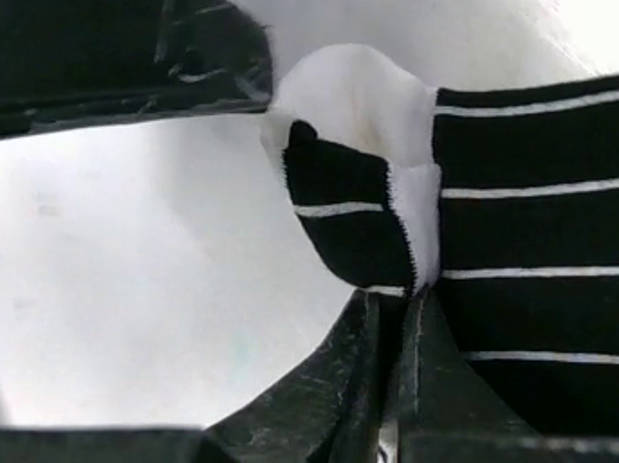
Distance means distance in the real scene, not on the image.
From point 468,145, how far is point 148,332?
0.131 m

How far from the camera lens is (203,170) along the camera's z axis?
0.703 ft

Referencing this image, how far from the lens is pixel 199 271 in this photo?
215 millimetres

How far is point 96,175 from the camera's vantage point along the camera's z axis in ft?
0.839

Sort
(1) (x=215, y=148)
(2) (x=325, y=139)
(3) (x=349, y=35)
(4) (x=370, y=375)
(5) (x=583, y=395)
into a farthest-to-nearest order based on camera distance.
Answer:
(1) (x=215, y=148)
(3) (x=349, y=35)
(2) (x=325, y=139)
(5) (x=583, y=395)
(4) (x=370, y=375)

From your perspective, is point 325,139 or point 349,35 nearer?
point 325,139

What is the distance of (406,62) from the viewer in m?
0.162

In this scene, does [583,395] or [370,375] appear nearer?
[370,375]

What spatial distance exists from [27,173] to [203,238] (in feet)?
0.360

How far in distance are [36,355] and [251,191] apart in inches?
5.20

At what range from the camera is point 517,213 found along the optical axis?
0.440 ft

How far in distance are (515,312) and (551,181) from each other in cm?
2.6

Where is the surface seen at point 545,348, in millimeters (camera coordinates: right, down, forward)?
(44, 22, 128)

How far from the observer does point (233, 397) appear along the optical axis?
20.4 cm

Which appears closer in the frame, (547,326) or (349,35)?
(547,326)

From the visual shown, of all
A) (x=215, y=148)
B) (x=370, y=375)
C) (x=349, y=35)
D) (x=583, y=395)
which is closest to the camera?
(x=370, y=375)

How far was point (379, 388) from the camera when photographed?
0.092 m

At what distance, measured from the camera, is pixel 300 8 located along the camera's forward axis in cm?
18.7

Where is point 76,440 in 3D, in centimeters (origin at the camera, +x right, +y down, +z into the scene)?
(-1.1, 1.0, 3.6)

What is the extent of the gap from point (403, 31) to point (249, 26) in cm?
6.0

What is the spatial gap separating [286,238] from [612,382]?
0.096 m

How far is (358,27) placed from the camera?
17.3 cm

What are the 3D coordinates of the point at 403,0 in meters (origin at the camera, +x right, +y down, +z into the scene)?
(0.022, -0.054, 0.163)
